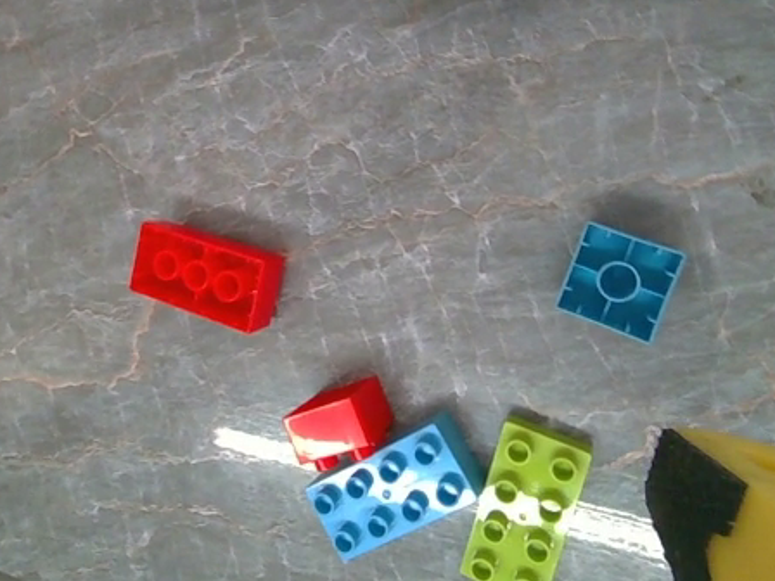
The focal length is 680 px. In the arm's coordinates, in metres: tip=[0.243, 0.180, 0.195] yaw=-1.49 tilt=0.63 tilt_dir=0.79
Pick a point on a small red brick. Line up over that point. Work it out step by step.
Small red brick: pixel (339, 419)
Where the gripper would land: (520, 303)
Gap right in the picture ≈ -0.061 m
Gap up in the picture ≈ -0.042 m
Picture right, in the arm's axes = (cos(yaw), sin(yaw)) = (cos(-1.49), sin(-1.49)) = (0.081, -0.997)
Picture up, in the arm's axes = (-sin(yaw), cos(yaw)) = (0.997, 0.081)
Move = gap right * picture right + gap up * picture up = -0.061 * (0.081, -0.997) + (-0.042) * (0.997, 0.081) = (-0.047, 0.057) m
Goal = tip + move = (0.243, 0.180) + (-0.047, 0.057) = (0.196, 0.237) m
Distance to move = sqrt((-0.047)^2 + 0.057^2) = 0.074 m
Lined up before moving (within 0.02 m)? 0.074 >= 0.02, so no
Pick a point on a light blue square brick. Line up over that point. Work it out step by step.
Light blue square brick: pixel (620, 284)
Where the gripper would land: (520, 303)
Gap right in the picture ≈ 0.035 m
Gap up in the picture ≈ 0.011 m
Picture right, in the arm's axes = (cos(yaw), sin(yaw)) = (cos(-1.49), sin(-1.49)) = (0.081, -0.997)
Picture up, in the arm's axes = (-sin(yaw), cos(yaw)) = (0.997, 0.081)
Move = gap right * picture right + gap up * picture up = 0.035 * (0.081, -0.997) + 0.011 * (0.997, 0.081) = (0.014, -0.034) m
Goal = tip + move = (0.243, 0.180) + (0.014, -0.034) = (0.257, 0.146) m
Distance to move = sqrt(0.014^2 + (-0.034)^2) = 0.037 m
Lined up before moving (within 0.02 m)? 0.037 >= 0.02, so no
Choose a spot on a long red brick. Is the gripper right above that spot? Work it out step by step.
Long red brick: pixel (206, 277)
Where the gripper would land: (520, 303)
Gap right in the picture ≈ -0.125 m
Gap up in the picture ≈ 0.007 m
Picture right, in the arm's axes = (cos(yaw), sin(yaw)) = (cos(-1.49), sin(-1.49)) = (0.081, -0.997)
Picture up, in the arm's axes = (-sin(yaw), cos(yaw)) = (0.997, 0.081)
Move = gap right * picture right + gap up * picture up = -0.125 * (0.081, -0.997) + 0.007 * (0.997, 0.081) = (-0.003, 0.125) m
Goal = tip + move = (0.243, 0.180) + (-0.003, 0.125) = (0.240, 0.305) m
Distance to move = sqrt((-0.003)^2 + 0.125^2) = 0.125 m
Lined up (within 0.02 m)? 0.125 >= 0.02, so no
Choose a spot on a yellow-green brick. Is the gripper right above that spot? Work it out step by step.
Yellow-green brick: pixel (525, 514)
Where the gripper would land: (520, 303)
Gap right in the picture ≈ 0.003 m
Gap up in the picture ≈ -0.076 m
Picture right, in the arm's axes = (cos(yaw), sin(yaw)) = (cos(-1.49), sin(-1.49)) = (0.081, -0.997)
Picture up, in the arm's axes = (-sin(yaw), cos(yaw)) = (0.997, 0.081)
Move = gap right * picture right + gap up * picture up = 0.003 * (0.081, -0.997) + (-0.076) * (0.997, 0.081) = (-0.076, -0.009) m
Goal = tip + move = (0.243, 0.180) + (-0.076, -0.009) = (0.167, 0.171) m
Distance to move = sqrt((-0.076)^2 + (-0.009)^2) = 0.077 m
Lined up (within 0.02 m)? 0.077 >= 0.02, so no
